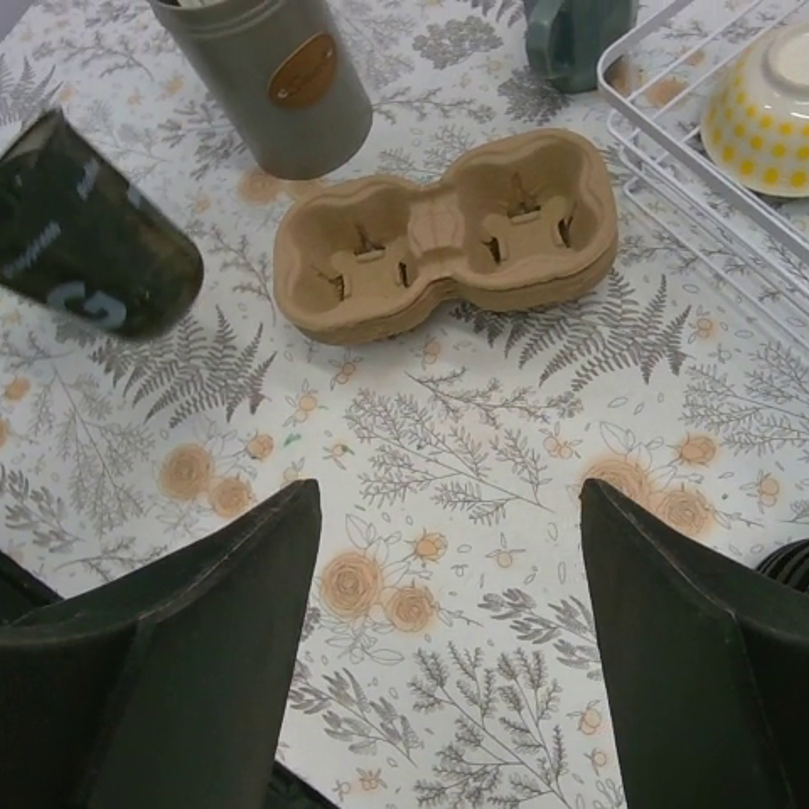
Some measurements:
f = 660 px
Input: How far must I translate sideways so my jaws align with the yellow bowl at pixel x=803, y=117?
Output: 8.1 in right
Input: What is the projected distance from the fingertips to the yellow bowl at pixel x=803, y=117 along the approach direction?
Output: 11.9 in
